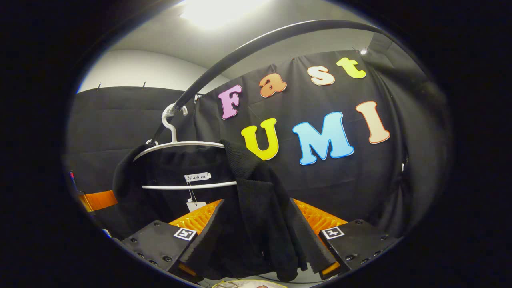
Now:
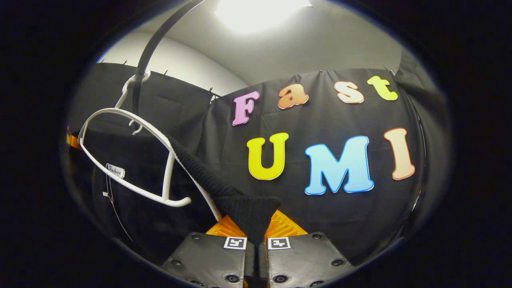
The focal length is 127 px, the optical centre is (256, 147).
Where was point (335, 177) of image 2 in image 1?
[321, 147]
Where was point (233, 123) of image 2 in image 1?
[223, 117]
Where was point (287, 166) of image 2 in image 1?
[281, 145]
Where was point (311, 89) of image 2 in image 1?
[287, 76]
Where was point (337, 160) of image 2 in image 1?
[320, 133]
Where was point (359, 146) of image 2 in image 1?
[335, 120]
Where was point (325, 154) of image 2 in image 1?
[309, 130]
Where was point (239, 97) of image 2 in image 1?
[223, 92]
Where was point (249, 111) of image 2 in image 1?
[236, 104]
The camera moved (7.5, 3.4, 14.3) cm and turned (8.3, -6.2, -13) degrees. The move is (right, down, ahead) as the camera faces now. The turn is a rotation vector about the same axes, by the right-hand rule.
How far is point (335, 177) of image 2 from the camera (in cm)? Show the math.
Match in image 1: (321, 147)
Lens distortion: too large to triangulate
Depth ≈ 51.2 cm
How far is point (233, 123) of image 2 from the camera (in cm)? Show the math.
Match in image 1: (223, 117)
Lens distortion: too large to triangulate
Depth ≈ 107.9 cm
